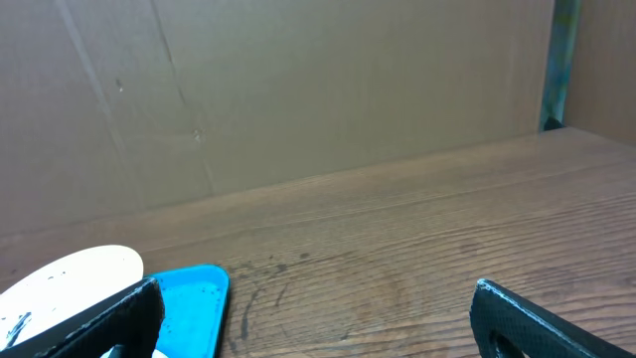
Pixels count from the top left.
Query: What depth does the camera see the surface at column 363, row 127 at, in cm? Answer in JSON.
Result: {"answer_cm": 62.3}
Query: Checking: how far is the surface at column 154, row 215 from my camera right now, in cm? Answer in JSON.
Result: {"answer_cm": 60.7}
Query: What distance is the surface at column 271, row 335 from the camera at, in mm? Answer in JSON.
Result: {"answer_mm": 314}
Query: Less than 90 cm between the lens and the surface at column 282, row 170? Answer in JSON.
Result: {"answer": true}
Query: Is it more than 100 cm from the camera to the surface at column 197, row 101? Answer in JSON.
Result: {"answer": false}
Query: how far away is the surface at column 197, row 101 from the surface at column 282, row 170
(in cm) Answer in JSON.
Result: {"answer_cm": 20.1}
